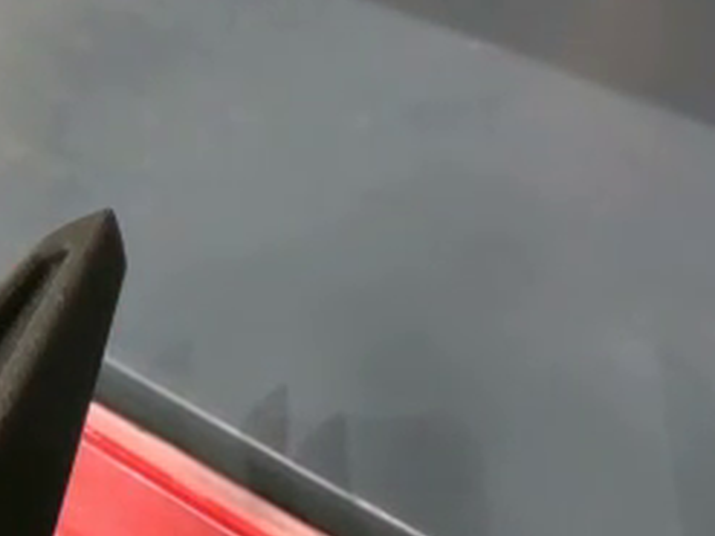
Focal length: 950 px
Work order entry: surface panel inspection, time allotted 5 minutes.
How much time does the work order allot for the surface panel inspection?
The work order allots 5 minutes.
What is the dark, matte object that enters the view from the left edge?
It appears to be a finger of the gripper.
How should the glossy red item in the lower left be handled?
Gently, to avoid scratching its surface.
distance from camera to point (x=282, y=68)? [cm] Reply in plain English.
Close to 25.2 cm.
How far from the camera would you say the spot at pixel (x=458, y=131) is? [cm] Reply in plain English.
Around 23.4 cm.
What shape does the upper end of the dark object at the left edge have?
It tapers to a blunt point.
